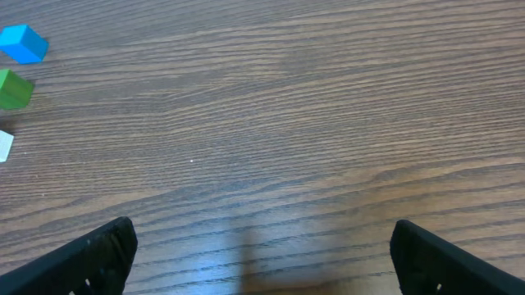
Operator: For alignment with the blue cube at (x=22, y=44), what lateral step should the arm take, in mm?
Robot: left: 248
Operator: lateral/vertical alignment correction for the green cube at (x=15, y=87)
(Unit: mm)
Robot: left: 237, up: 7
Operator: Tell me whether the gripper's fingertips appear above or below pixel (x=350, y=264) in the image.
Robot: above
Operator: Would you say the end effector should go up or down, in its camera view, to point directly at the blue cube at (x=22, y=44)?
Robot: up
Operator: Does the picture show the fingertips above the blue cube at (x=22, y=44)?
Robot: no
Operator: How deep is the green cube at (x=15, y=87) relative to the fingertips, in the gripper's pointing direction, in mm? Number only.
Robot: 174
